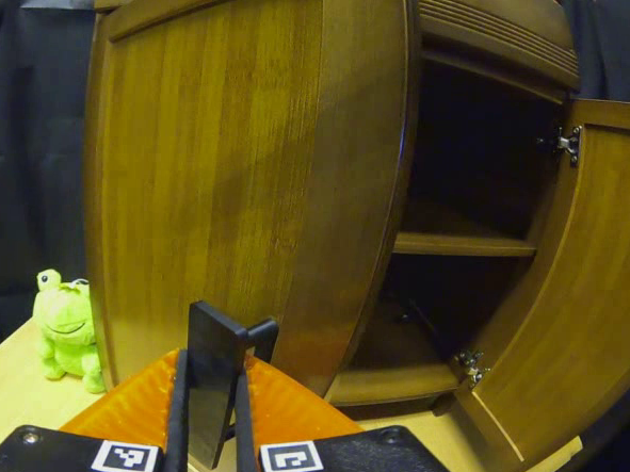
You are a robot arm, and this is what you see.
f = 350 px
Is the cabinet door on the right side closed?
No, it's open.
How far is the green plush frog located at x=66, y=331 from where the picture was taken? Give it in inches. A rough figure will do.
15 inches
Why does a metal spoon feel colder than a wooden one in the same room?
Metal conducts heat away from your hand faster than wood does.
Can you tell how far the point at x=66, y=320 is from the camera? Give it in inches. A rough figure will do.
15 inches
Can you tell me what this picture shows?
A gripper with orange parts and black-and-white markers is in front of a brown wooden cabinet with an open door, and a green plush frog sits to the left.
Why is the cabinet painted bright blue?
It isn't blue; it's brown wood.
